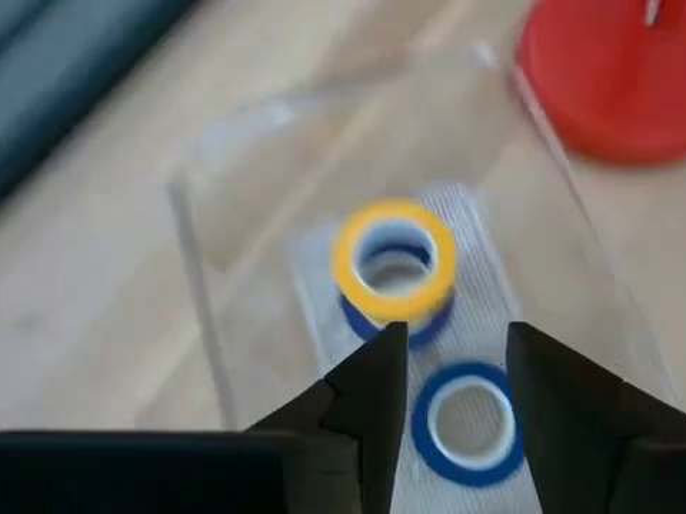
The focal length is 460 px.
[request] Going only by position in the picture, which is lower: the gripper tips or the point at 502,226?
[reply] The gripper tips are lower in the picture.
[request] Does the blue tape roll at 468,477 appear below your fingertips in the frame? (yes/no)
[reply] Yes.
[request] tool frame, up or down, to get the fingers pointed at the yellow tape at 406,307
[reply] In the tool frame, the vertical direction toward the yellow tape at 406,307 is down.
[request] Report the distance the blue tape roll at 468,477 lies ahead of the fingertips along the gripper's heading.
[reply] The blue tape roll at 468,477 is 0.091 meters ahead.
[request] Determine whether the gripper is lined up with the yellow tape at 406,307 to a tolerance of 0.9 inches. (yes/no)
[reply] No.
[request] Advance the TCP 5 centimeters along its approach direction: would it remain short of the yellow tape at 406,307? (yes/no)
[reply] Yes.
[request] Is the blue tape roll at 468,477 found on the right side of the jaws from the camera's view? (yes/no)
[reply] Yes.
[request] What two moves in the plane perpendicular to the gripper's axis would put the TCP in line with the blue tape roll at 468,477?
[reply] You'd move 0.018 meters to the right and 0.133 meters down.
